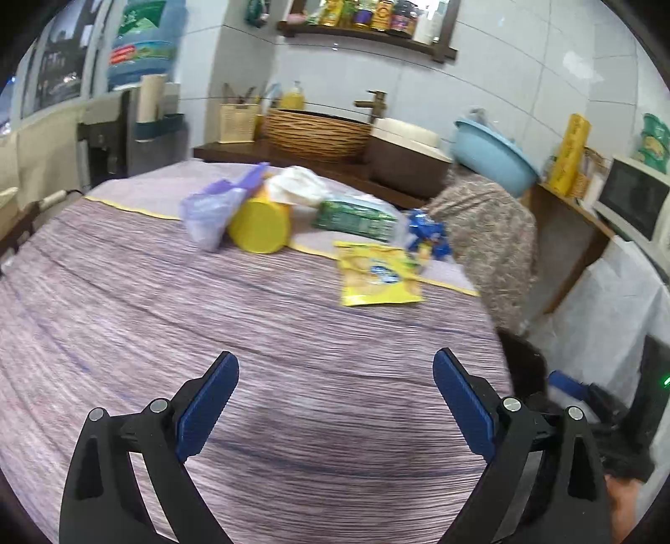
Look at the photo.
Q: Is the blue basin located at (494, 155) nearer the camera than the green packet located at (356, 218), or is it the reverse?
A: The green packet
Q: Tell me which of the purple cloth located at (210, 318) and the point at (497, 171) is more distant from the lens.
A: The point at (497, 171)
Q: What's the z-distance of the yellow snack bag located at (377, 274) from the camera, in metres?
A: Roughly 0.30 metres
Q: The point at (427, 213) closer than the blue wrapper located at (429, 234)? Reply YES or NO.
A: NO
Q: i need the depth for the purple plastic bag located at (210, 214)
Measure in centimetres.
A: Roughly 25 centimetres
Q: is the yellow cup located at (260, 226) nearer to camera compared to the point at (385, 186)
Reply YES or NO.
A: YES
